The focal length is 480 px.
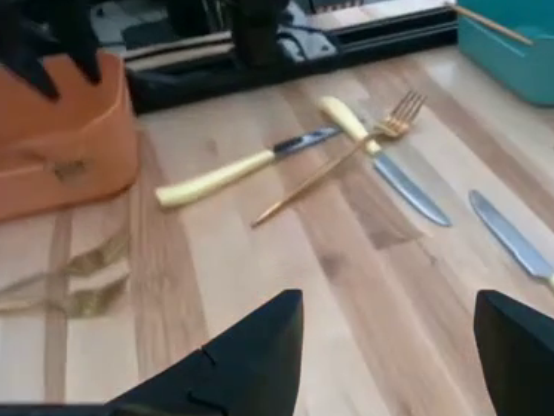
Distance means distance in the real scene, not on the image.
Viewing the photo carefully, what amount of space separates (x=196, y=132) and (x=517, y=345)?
47.2cm

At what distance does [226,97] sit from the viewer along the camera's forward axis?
57.3 centimetres

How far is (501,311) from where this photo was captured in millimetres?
85

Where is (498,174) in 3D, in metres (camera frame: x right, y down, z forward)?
(0.194, -0.030, 0.401)

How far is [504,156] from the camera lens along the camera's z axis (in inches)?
16.52

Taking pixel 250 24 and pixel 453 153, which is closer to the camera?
pixel 453 153

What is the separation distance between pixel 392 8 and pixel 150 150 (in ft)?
1.387

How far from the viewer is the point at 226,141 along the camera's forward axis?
50.2 cm

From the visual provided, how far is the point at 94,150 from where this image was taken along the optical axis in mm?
422

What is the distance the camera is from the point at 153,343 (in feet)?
1.074

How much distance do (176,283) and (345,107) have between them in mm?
257

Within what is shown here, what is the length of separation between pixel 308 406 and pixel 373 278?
0.340 feet

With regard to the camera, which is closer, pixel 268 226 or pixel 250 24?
pixel 268 226

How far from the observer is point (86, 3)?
424 millimetres

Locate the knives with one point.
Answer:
[517, 248]

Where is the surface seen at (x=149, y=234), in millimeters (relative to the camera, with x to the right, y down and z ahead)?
(-101, 22, 412)

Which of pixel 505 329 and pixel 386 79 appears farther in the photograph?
pixel 386 79

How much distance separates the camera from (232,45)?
1.989 ft
